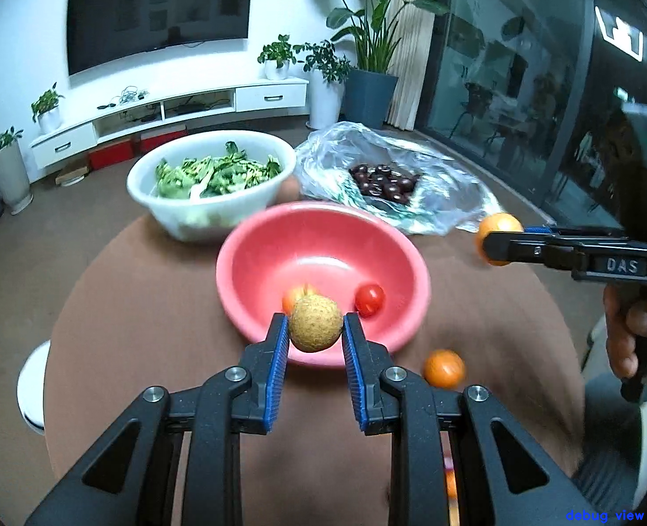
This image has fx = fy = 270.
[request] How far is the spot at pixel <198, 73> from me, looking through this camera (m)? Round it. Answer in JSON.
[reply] {"value_m": 1.46}
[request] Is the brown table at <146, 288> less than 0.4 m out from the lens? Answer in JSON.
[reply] {"value": true}
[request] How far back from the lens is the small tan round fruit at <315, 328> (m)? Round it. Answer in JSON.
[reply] {"value_m": 0.11}
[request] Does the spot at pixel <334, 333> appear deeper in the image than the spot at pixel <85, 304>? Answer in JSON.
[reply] {"value": false}
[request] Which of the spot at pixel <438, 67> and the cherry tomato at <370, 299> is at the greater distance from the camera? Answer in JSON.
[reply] {"value": "spot at pixel <438, 67>"}
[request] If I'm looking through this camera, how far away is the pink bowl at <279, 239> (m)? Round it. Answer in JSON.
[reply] {"value_m": 0.30}
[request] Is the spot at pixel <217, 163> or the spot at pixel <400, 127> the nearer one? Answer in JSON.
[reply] {"value": "spot at pixel <217, 163>"}
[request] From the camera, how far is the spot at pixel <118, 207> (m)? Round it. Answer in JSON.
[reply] {"value_m": 1.11}
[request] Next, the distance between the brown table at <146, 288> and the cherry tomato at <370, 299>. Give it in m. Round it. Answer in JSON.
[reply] {"value_m": 0.25}
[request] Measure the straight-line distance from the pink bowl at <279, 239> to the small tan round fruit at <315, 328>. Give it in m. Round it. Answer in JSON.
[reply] {"value_m": 0.20}
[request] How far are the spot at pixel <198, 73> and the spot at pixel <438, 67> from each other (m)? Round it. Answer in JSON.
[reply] {"value_m": 2.14}
